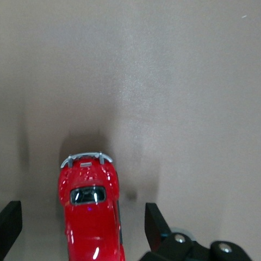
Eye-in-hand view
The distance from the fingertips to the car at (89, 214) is 2.9 centimeters.
